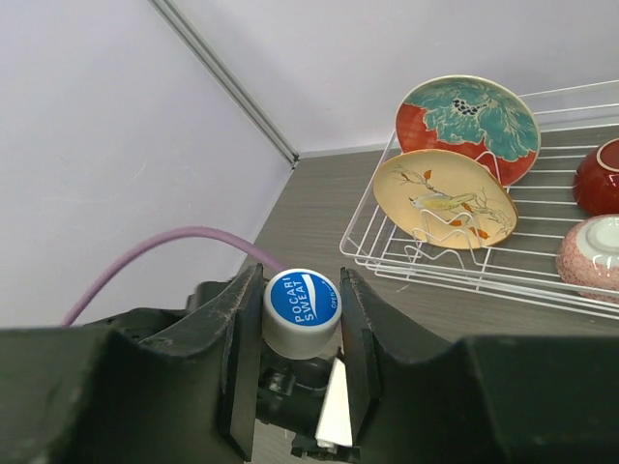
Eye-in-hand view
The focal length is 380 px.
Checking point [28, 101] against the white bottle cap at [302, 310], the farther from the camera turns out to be point [28, 101].
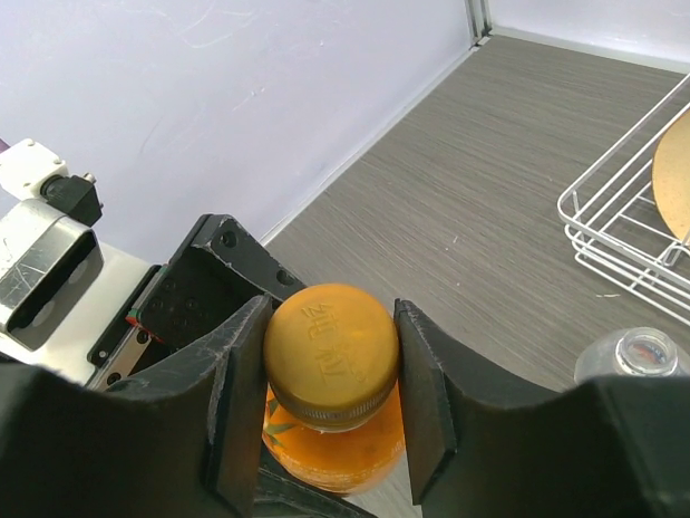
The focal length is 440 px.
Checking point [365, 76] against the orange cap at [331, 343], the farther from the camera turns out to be point [365, 76].
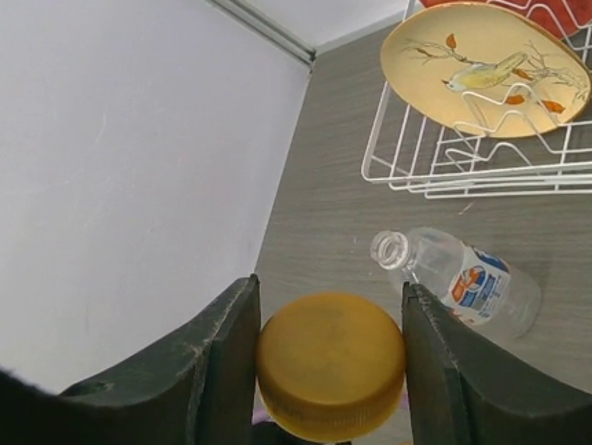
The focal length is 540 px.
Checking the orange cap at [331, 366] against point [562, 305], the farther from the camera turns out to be point [562, 305].
